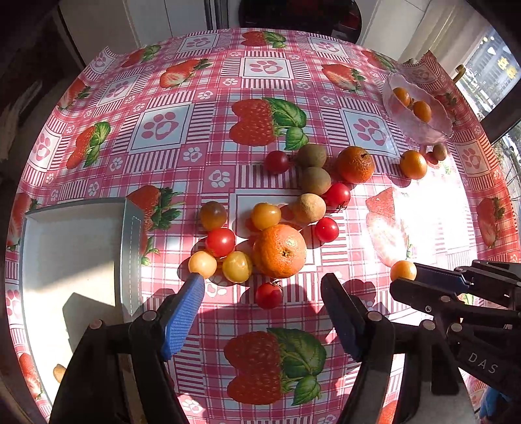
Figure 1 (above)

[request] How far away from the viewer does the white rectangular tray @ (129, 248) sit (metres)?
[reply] 0.135 meters
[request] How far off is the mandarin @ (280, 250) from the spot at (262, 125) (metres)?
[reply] 0.142 meters
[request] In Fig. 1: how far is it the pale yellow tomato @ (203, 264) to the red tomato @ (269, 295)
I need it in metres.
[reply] 0.055 meters
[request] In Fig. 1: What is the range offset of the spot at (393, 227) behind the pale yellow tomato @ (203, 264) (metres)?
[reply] 0.031 meters
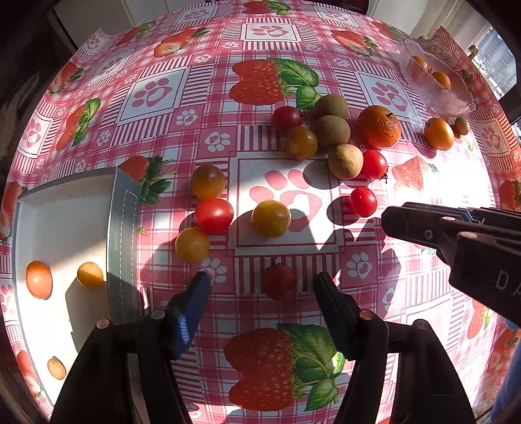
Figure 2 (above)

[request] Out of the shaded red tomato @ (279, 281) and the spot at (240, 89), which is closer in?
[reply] the shaded red tomato @ (279, 281)
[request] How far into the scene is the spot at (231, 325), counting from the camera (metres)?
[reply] 0.119 meters
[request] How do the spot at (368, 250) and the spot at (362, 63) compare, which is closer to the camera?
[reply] the spot at (368, 250)
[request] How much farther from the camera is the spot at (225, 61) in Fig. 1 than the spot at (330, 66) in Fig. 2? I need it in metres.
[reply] 0.076 meters
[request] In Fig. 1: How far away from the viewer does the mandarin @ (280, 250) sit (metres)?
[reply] 0.135 meters
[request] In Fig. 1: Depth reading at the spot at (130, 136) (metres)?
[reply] 0.194 meters
